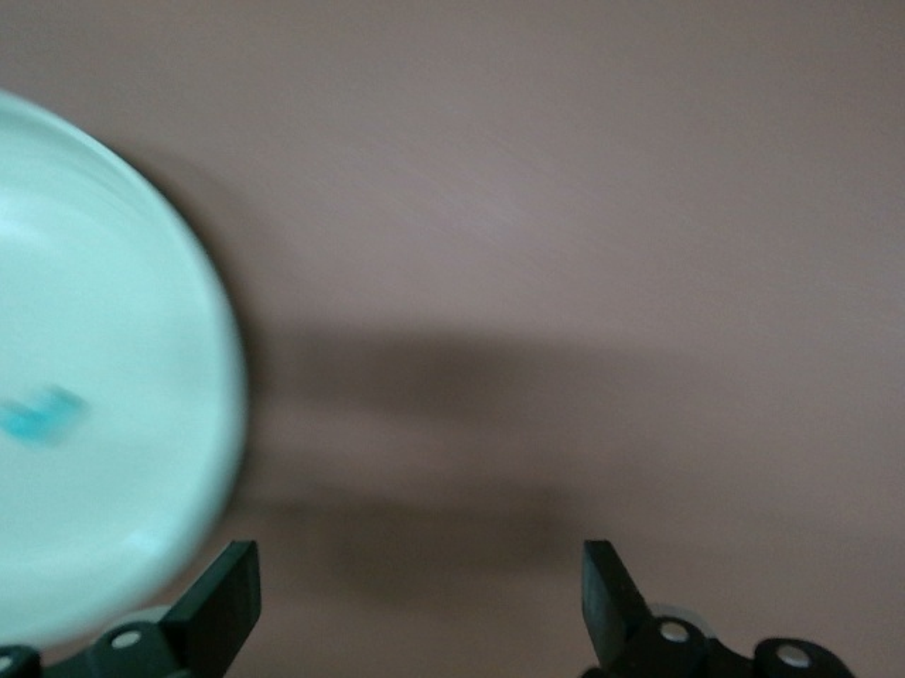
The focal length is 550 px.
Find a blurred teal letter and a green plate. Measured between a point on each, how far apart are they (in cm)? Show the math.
Blurred teal letter: at (41, 415), depth ≈ 21.0 cm
Green plate: at (129, 283), depth ≈ 20.4 cm
Gap in the image plane ≈ 6.3 cm
Depth gap = 21.0 - 20.4 = 0.6 cm
Total distance = √(gap in the image plane² + depth gap²) = √(6.3² + 0.6²) = 6.3 cm
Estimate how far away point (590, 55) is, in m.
0.209
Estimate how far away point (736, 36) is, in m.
0.210
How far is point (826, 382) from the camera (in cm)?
22.4
